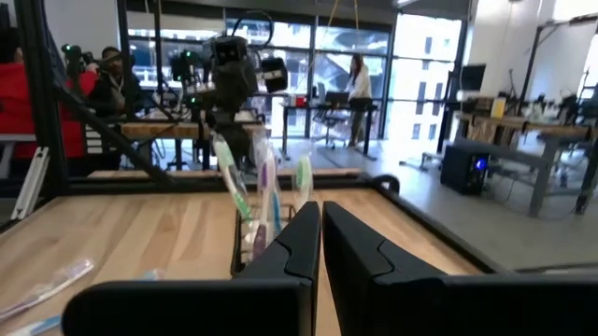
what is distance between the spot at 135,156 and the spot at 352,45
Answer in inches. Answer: 172.4 inches
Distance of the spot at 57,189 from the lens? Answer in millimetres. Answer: 630 millimetres
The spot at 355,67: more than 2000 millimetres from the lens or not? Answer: yes
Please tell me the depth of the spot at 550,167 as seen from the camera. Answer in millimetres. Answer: 2560 millimetres
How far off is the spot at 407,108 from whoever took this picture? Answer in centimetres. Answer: 489.3 centimetres
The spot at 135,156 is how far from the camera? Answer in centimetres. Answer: 64.8 centimetres
